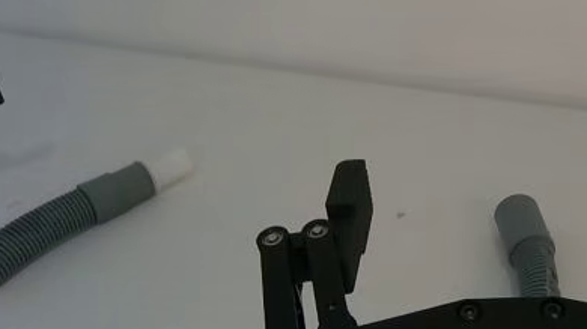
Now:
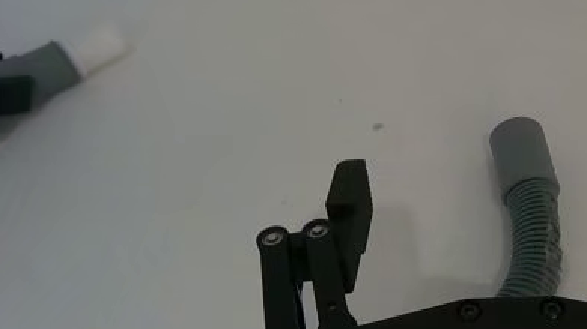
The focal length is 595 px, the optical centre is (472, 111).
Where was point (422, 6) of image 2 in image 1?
[429, 122]
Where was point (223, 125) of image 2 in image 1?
[274, 221]
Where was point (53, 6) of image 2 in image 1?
[127, 139]
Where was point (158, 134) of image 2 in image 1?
[221, 231]
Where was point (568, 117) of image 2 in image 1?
[556, 199]
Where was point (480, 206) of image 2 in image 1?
[490, 271]
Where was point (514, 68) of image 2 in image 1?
[509, 164]
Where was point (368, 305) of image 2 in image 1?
out of view
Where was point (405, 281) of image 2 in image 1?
out of view
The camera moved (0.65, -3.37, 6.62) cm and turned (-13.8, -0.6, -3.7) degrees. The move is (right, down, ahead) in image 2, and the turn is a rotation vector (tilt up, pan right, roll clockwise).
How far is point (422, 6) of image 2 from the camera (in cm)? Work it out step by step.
Match in image 1: (429, 122)
Lens distortion: small
Without the rotation = (429, 122) rotated by (13.8, 0.6, 3.7) degrees = (438, -26)
Shift in y = -26 - 6 = -32 px
Pixels from centre = -26 - 111 = -137 px
Depth = (focal length * move down - pixels from centre * move ahead) / shift = (595 * (-3.37) - (-137) * 6.62) / (-32) = (-2005.15 - (-906.94)) / (-32) = -1098.21 / (-32) = 34.3 cm
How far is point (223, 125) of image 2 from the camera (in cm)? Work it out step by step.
Match in image 1: (274, 221)
Lens distortion: small
Without the rotation = (274, 221) rotated by (13.8, 0.6, 3.7) degrees = (281, 64)
Shift in y = 64 - 125 = -61 px
Pixels from centre = 64 - 111 = -47 px
Depth = (focal length * move down - pixels from centre * move ahead) / shift = (595 * (-3.37) - (-47) * 6.62) / (-61) = (-2005.15 - (-311.14)) / (-61) = -1694.01 / (-61) = 27.8 cm
